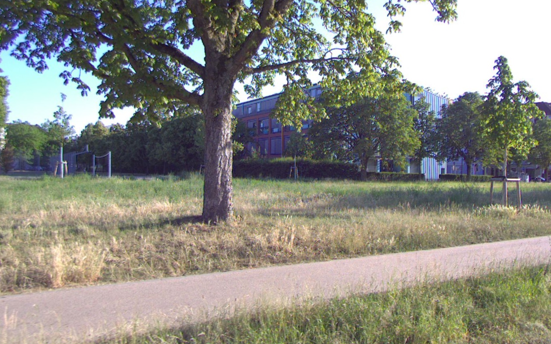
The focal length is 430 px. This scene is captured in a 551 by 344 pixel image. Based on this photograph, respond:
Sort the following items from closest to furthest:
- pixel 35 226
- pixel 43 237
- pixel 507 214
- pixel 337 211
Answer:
pixel 43 237, pixel 35 226, pixel 337 211, pixel 507 214

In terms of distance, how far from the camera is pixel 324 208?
32.0ft

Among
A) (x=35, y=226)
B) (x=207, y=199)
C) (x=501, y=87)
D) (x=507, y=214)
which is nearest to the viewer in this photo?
(x=35, y=226)

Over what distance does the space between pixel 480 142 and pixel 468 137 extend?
263 centimetres

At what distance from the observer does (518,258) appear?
231 inches

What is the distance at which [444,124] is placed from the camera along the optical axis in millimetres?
49151

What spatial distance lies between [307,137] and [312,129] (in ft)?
29.0

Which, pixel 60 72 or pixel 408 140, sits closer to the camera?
pixel 60 72

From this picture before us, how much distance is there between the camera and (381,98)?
3936 cm

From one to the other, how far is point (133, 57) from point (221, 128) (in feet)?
6.28

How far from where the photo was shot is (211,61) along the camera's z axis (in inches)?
304

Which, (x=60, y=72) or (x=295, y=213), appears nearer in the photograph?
(x=295, y=213)

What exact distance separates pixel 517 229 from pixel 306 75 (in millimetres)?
5831

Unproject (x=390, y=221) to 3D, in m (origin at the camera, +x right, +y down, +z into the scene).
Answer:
(2.35, 0.97, 8.66)

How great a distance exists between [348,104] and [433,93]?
3524 centimetres

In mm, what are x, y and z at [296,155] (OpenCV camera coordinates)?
(2223, -1699, 45810)

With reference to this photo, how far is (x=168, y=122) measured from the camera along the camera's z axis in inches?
2128

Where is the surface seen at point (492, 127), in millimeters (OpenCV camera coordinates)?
(6500, -1268, 12724)

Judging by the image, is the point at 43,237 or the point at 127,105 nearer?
the point at 43,237

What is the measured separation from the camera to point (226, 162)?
7974mm

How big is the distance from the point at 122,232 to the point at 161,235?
0.57 meters

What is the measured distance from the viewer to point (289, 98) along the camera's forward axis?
10.6m

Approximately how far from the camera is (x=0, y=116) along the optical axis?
22.2 meters
